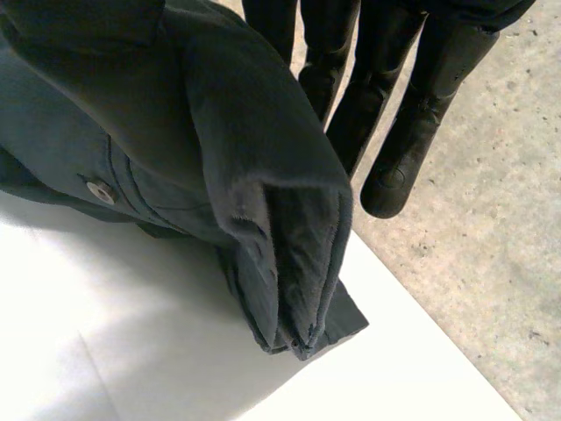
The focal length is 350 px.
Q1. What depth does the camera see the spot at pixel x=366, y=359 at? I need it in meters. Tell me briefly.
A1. Roughly 0.376 m from the viewpoint.

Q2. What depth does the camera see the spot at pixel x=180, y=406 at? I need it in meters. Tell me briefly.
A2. Roughly 0.208 m from the viewpoint.

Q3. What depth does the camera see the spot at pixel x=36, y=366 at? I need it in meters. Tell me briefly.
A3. Roughly 0.177 m from the viewpoint.

